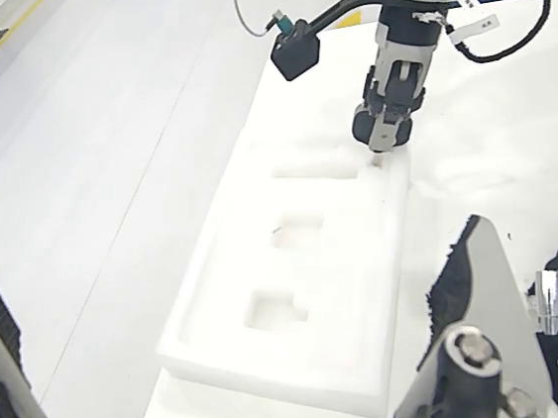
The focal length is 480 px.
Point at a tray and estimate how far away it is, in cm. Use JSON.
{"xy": [342, 344], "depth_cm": 38.1}
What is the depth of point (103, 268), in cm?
148.3
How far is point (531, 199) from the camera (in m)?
0.447
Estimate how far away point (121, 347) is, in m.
1.263
